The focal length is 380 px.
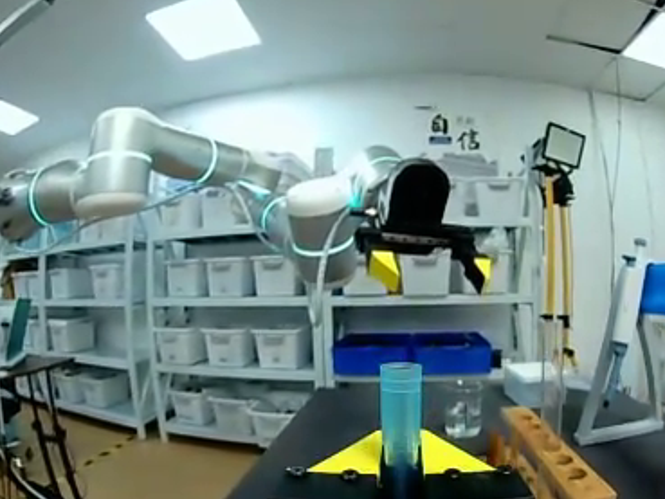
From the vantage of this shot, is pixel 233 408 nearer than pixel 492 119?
Yes

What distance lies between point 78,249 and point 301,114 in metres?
2.06

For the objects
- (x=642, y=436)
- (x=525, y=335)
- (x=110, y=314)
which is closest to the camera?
(x=642, y=436)

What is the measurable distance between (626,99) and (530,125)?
3.413ft

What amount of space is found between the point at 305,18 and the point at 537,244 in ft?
6.39

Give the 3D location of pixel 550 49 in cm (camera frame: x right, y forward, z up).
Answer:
(140.7, 205.9, 145.8)

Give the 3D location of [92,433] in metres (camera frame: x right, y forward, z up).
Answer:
(-1.871, 2.180, -1.246)

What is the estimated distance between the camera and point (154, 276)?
2.35m

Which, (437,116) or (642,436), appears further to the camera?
(437,116)

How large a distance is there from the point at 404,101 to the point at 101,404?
10.605 ft

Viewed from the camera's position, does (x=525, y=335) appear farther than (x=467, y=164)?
No

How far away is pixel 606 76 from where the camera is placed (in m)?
2.16

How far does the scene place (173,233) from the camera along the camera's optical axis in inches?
91.34

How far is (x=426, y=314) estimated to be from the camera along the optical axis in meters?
2.46

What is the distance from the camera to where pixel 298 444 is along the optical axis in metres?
0.55

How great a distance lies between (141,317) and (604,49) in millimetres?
3944

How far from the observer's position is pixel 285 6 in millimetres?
1960

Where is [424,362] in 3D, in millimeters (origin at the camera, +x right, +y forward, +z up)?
(464, 1848, -581)

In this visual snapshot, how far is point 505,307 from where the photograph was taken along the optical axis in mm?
2340

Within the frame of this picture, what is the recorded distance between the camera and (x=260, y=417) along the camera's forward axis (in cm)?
192.2

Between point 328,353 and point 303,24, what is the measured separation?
2.03 metres

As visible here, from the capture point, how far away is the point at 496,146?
2491 millimetres

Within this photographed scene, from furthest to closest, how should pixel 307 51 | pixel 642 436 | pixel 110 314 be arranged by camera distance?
pixel 110 314
pixel 307 51
pixel 642 436
